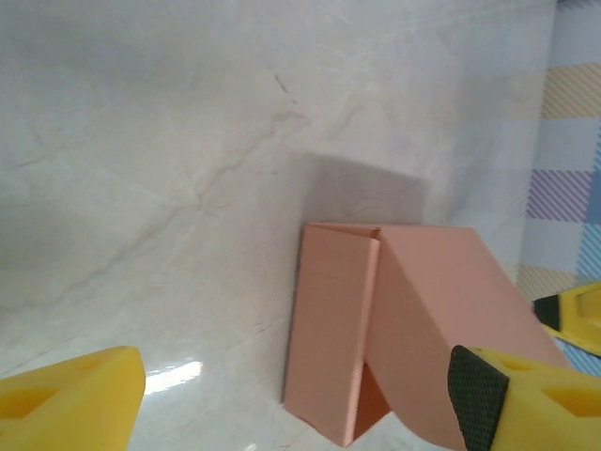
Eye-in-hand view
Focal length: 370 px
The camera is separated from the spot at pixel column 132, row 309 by 0.129 m.
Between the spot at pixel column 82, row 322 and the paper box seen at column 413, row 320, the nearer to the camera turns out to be the spot at pixel column 82, row 322.
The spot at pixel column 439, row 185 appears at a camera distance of 0.317 m.
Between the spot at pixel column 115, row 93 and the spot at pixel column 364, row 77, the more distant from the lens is the spot at pixel column 364, row 77.
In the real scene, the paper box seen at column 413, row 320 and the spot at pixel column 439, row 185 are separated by 0.194 m, point to point.
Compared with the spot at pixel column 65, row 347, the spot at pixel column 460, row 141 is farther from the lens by 0.227 m.
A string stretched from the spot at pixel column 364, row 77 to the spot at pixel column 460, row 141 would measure 0.171 m.
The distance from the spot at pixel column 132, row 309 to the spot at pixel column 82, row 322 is 0.016 m.
